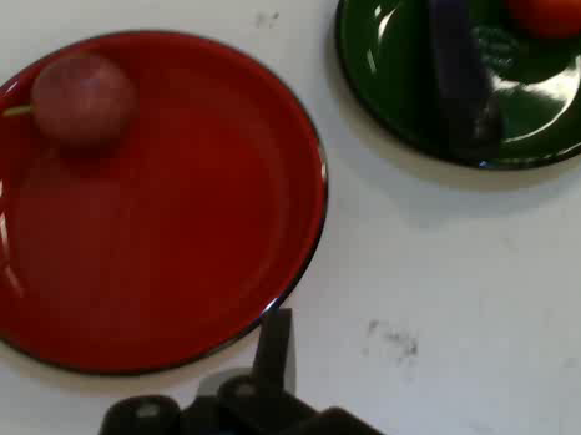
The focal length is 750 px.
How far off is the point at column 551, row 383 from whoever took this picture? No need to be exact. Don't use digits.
Four hundred sixty-nine millimetres.
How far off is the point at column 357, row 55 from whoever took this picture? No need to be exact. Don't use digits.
Five hundred fifty millimetres.
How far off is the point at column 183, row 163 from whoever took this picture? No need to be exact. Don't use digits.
Five hundred thirty-three millimetres.
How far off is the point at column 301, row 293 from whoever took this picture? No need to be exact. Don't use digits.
Four hundred ninety-six millimetres.
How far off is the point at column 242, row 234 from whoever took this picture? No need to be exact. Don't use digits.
Five hundred eleven millimetres.
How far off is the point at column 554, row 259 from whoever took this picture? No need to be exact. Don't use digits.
Five hundred four millimetres.
